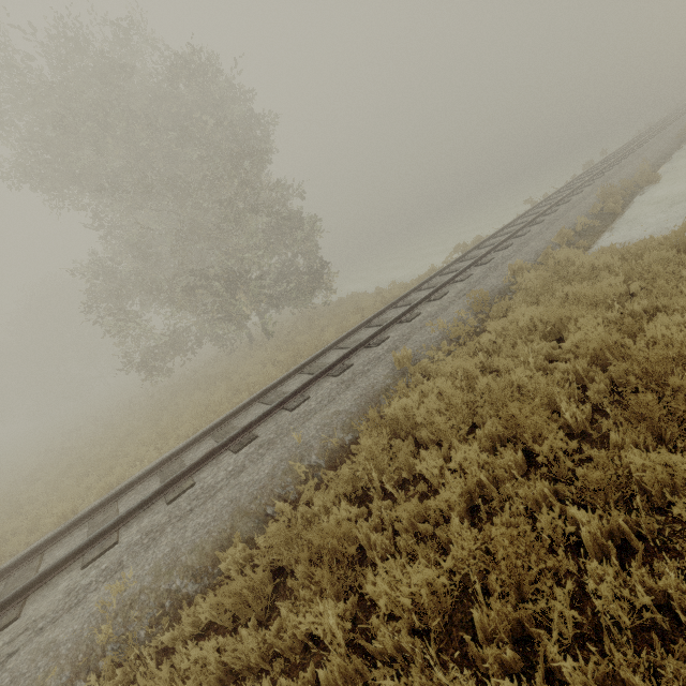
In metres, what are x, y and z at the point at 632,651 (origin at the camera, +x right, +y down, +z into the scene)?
(1.87, 1.99, 2.21)

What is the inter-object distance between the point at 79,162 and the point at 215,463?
13.4 m

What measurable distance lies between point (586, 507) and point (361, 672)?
2.61 meters

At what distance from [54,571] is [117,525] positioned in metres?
0.99

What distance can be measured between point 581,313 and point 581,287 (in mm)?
796

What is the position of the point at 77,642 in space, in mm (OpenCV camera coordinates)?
(-3278, 3702, 4238)

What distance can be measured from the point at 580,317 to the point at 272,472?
5.98 metres

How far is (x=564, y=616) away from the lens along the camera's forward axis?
8.97 ft

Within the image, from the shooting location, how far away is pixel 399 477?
492 centimetres

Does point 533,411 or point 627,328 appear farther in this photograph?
point 627,328

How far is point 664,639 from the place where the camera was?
2377 mm

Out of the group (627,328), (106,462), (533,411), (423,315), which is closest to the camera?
(533,411)

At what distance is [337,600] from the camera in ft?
11.9

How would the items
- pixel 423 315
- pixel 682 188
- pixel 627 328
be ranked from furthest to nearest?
pixel 682 188 > pixel 423 315 > pixel 627 328

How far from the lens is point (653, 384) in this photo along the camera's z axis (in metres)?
3.97

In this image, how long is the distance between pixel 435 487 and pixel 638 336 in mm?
3528

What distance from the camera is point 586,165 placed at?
25266 millimetres

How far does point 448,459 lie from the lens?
478 centimetres

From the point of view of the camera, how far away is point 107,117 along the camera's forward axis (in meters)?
12.6

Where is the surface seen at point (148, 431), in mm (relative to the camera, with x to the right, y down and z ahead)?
(-7303, 3319, 12875)

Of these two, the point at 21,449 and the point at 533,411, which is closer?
the point at 533,411

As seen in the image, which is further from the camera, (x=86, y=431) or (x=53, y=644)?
(x=86, y=431)
